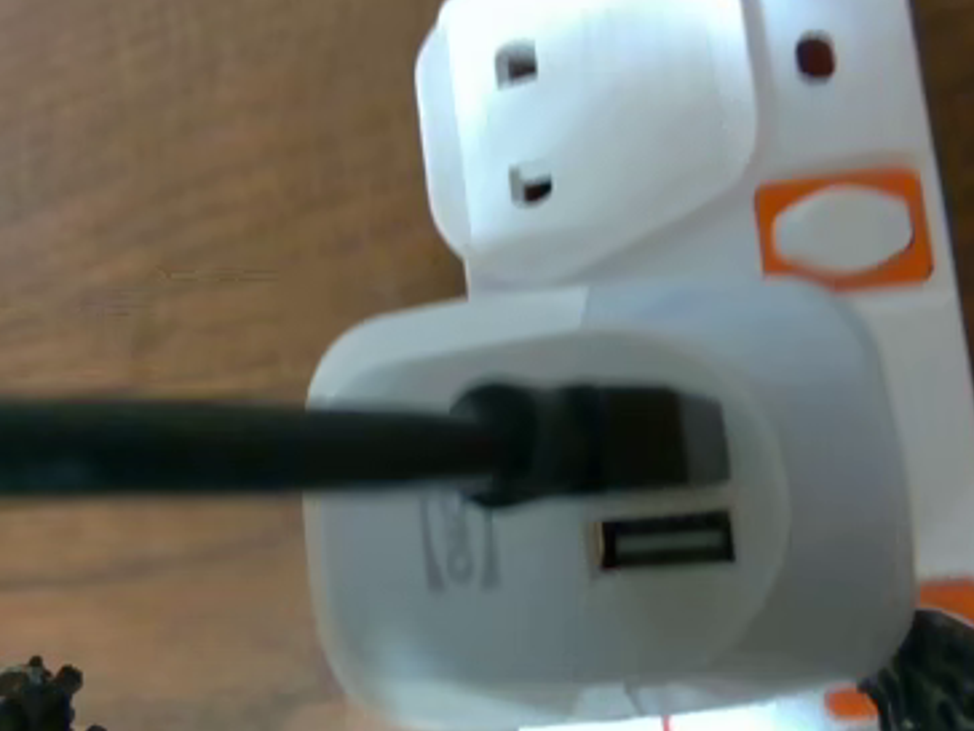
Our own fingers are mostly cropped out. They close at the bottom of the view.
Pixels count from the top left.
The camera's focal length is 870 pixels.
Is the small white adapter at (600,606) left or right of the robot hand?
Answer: right
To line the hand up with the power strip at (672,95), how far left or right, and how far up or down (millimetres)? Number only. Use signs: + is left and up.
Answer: [-32, 60]
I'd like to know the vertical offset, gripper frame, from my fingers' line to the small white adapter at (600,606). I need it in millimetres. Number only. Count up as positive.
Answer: 14
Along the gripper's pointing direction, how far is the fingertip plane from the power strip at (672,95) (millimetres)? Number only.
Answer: 55
